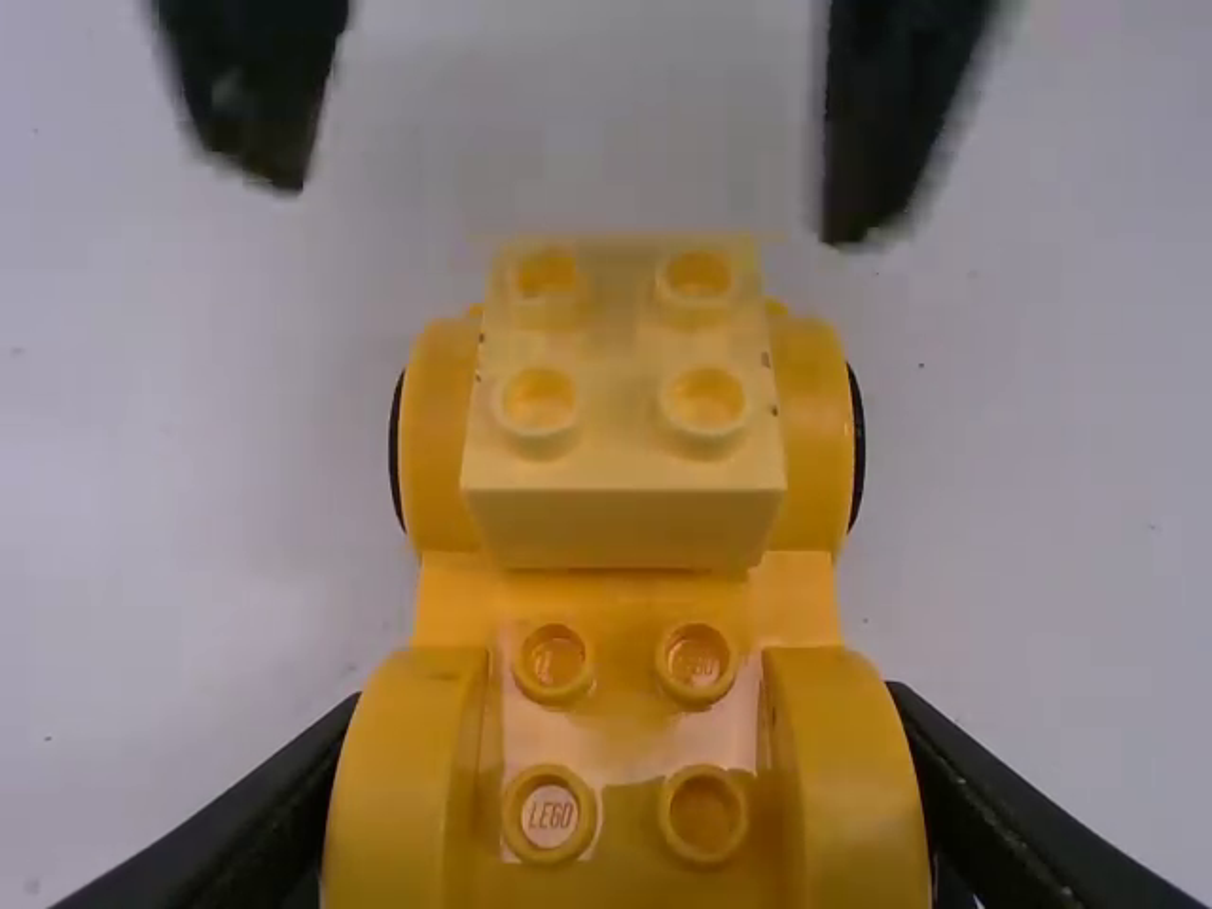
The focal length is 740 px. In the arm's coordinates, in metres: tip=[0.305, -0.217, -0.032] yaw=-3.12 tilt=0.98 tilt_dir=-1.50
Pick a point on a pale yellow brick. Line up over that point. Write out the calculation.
Pale yellow brick: pixel (623, 514)
Where the gripper would land: (626, 730)
Offset right in the picture ≈ 0.002 m
Offset up in the picture ≈ 0.015 m
Picture right, in the arm's axes = (cos(yaw), sin(yaw)) = (cos(-3.12), sin(-3.12)) = (-1.000, -0.022)
Picture up, in the arm's axes = (-sin(yaw), cos(yaw)) = (0.022, -1.000)
Move = offset right × picture right + offset up × picture up = 0.002 × (-1.000, -0.022) + 0.015 × (0.022, -1.000) = (-0.002, -0.015) m
New position = tip + move = (0.305, -0.217) + (-0.002, -0.015) = (0.303, -0.232) m
Distance to move = √((-0.002)² + (-0.015)²) = 0.015 m
Lined up before moving (within 0.02 m)? 0.015 < 0.02, so yes
